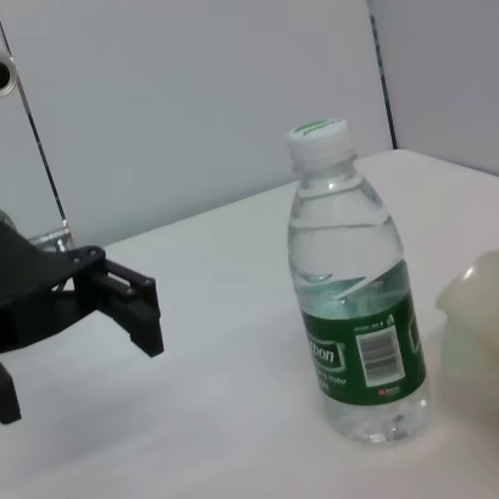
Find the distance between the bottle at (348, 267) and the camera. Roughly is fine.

Approximately 37 centimeters.

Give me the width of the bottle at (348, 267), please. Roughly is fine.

Approximately 6 centimeters.

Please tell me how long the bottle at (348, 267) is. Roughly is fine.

Approximately 18 centimeters.

